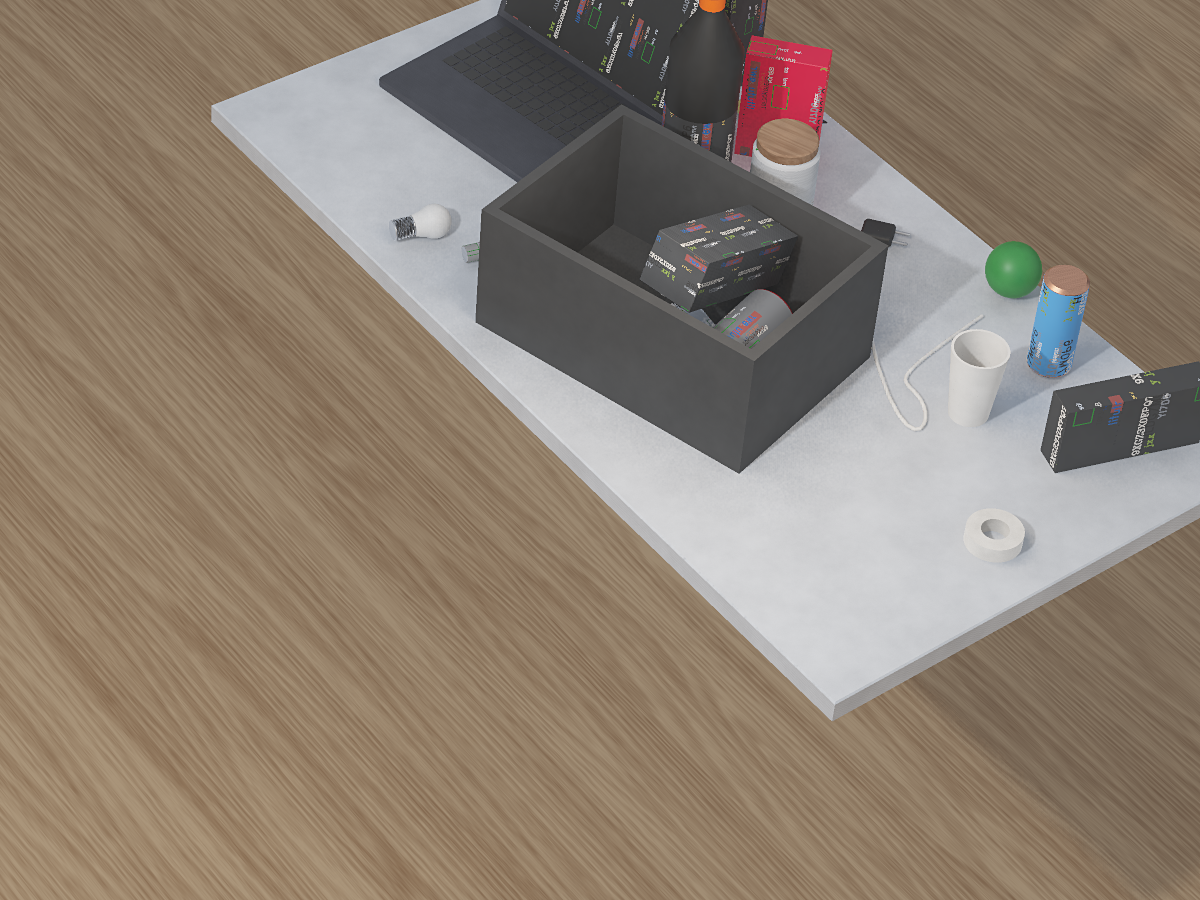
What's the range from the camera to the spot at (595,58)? 4.19 m
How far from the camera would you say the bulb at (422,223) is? 3.94 m
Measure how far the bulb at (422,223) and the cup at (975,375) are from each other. 0.69 m
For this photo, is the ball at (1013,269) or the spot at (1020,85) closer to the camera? the ball at (1013,269)
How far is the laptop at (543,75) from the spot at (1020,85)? 1.55 m
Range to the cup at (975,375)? 3.73 m
